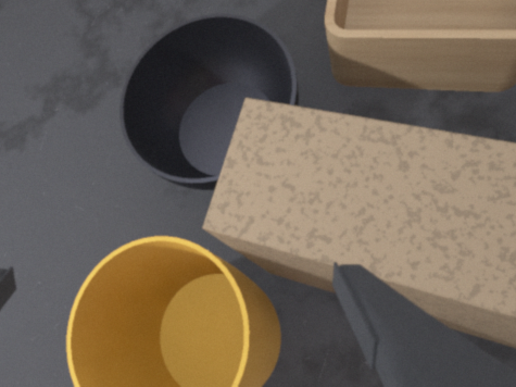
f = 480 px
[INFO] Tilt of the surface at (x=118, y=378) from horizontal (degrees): 89
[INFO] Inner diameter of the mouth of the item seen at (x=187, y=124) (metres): 0.122
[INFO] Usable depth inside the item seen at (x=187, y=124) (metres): 0.058
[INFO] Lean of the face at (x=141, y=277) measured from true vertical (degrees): 2
